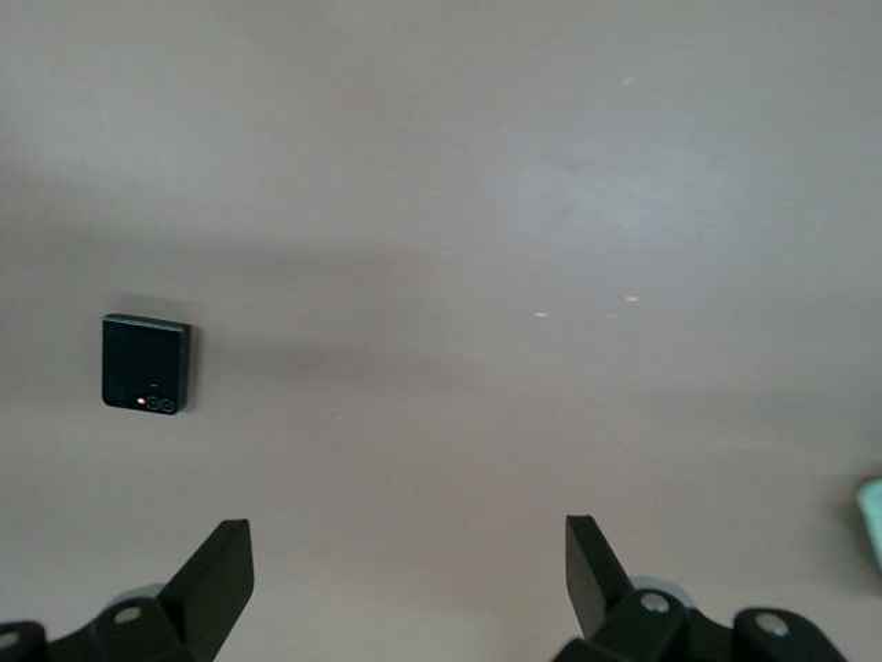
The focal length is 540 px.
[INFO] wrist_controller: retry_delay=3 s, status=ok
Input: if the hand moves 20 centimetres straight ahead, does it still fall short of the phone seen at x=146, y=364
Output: Yes.
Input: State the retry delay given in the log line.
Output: 3 s
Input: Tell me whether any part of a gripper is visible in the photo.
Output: Yes, two dark gripper fingers are visible along the bottom edge.
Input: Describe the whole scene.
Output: A pale grey surface fills most of the view, with a small black squarish device with camera lenses lying on the left and a few tiny light specks scattered about. Part of a teal object shows at the right edge. Two dark gripper fingers reach in from the bottom.
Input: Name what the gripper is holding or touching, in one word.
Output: Nothing
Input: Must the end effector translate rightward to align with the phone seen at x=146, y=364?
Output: No.
